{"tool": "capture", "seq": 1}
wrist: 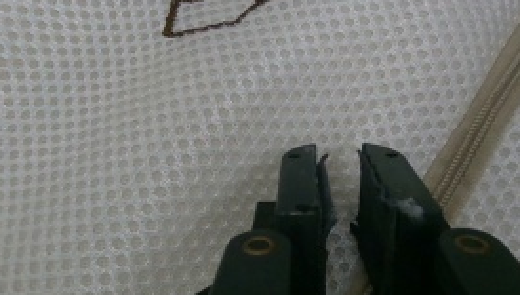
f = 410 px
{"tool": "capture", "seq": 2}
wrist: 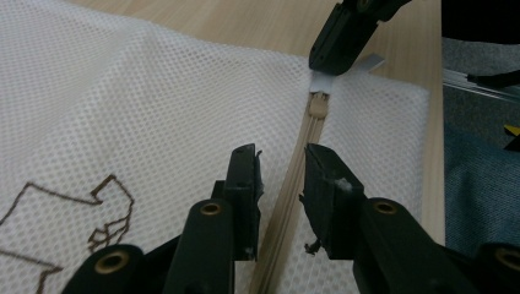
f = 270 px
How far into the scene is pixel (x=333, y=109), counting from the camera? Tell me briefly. 169 millimeters, roughly.
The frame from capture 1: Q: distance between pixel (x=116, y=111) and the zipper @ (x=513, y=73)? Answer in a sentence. That's roughly 119 millimeters.
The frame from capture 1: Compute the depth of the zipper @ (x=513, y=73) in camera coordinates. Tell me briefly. Looks like 114 millimeters.
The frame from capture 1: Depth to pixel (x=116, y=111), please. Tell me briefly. Maybe 131 millimeters.
